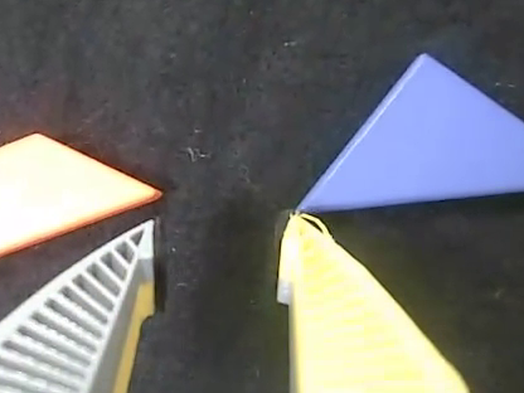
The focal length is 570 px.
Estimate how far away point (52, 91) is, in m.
0.16
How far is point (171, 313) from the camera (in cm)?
15.0
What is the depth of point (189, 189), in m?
0.15
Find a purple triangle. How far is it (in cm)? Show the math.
Position in the image: (442, 140)
Edges: (436, 60), (449, 200)
Apparent span = √((449 − 436)² + (200 − 60)²) = 141 px
True span ≈ 3.3 cm
Distance from the camera = focal length × true span / apparent span = 570 × 3.3 / 141 = 13.3 cm
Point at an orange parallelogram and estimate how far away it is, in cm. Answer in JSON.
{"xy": [15, 194], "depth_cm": 15.6}
